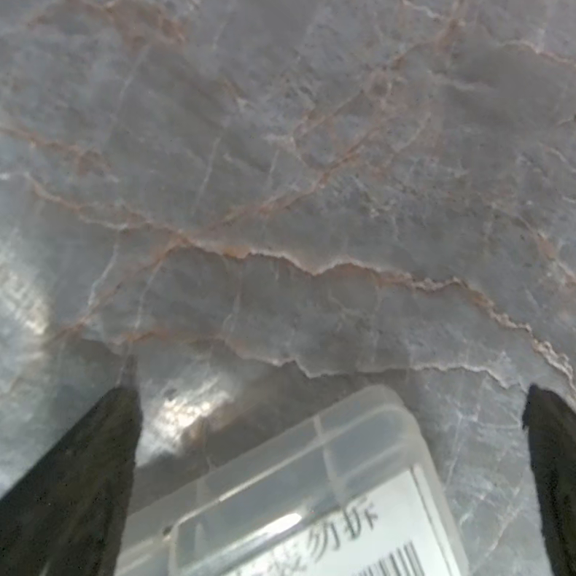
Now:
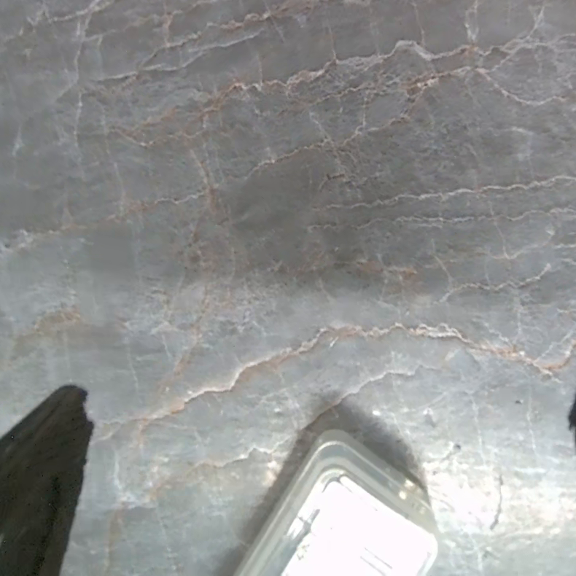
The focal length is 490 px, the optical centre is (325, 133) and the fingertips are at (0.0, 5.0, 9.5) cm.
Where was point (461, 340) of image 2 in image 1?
[568, 383]
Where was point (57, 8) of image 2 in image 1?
out of view
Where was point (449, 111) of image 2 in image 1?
out of view
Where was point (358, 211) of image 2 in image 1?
[575, 179]
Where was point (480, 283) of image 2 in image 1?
out of view
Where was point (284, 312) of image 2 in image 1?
[431, 231]
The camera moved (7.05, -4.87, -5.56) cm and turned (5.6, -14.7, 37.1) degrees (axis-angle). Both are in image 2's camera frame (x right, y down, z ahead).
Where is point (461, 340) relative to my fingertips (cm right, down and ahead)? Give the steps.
Same point in image 1: (568, 383)
Lens distortion: small
Without the rotation = (568, 383) rotated by (-5.6, 14.7, -37.1) degrees = (922, 205)
Disparity in x = 922 - 461 = 461 px
Pixels from centre = 922 - 325 = 597 px
Depth = (focal length × move right - pixels from centre × move ahead) / disparity = (490 × 7.05 - 597 × (-5.56)) / 461 = (3454.5 - (-3319.32)) / 461 = 6773.82 / 461 = 14.7 cm
Right of the camera ≈ 4.1 cm
Down from the camera ≈ 5.8 cm
From the fingertips = (right, down, depth) - fingertips = (4.1, 5.8, 14.7) - (0.0, 5.0, 9.5) = (4.1, 0.8, 5.2) cm
Would the fingertips close on that exact spot? no
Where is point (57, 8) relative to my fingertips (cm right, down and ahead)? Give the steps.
Same point in image 1: out of view, so can't triangulate
Depth by eye ≈ 15.4 cm
Right of the camera ≈ -8.5 cm
Down from the camera ≈ -3.7 cm
From the fingertips = (right, down, depth) - fingertips = (-8.5, -3.7, 15.4) - (0.0, 5.0, 9.5) = (-8.5, -8.7, 5.9) cm
Would the fingertips close on that exact spot? no
